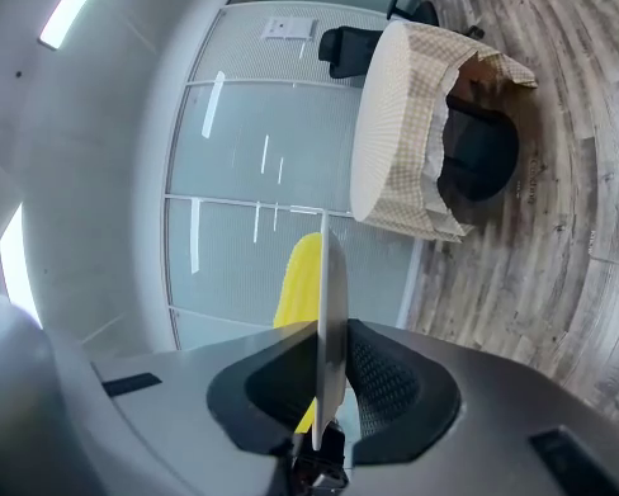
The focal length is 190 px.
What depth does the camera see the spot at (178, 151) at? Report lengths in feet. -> Approximately 4.8ft.
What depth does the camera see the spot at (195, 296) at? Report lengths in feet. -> Approximately 5.7ft.
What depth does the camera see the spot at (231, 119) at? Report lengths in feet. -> Approximately 4.6ft.
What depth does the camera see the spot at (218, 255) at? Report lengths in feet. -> Approximately 5.4ft.
